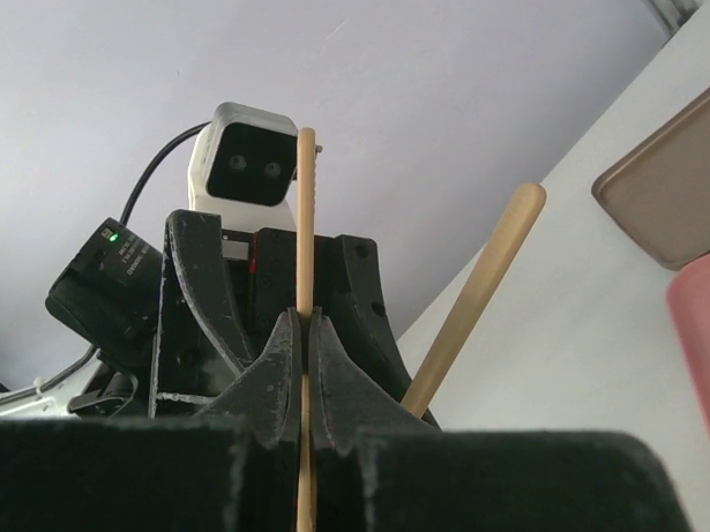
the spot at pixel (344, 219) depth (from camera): 716 mm
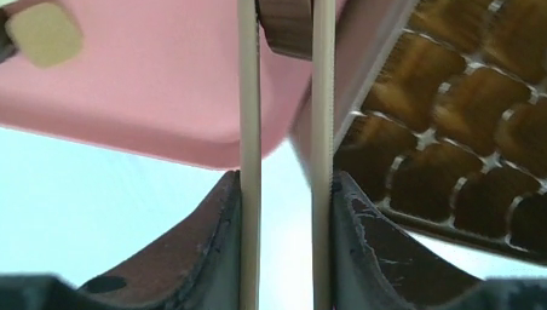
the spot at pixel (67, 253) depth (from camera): 307 mm
